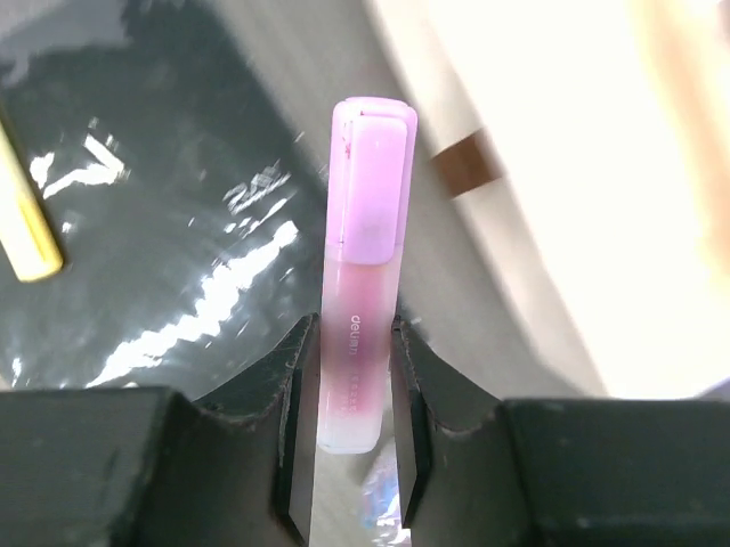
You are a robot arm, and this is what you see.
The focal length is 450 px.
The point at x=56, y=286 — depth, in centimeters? 28 cm
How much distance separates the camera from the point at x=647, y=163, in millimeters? 231 mm
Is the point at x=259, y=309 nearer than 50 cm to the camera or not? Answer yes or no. Yes
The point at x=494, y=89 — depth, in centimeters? 16 cm
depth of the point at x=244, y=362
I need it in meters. 0.30 m
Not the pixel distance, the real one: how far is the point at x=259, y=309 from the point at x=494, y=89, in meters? 0.20 m
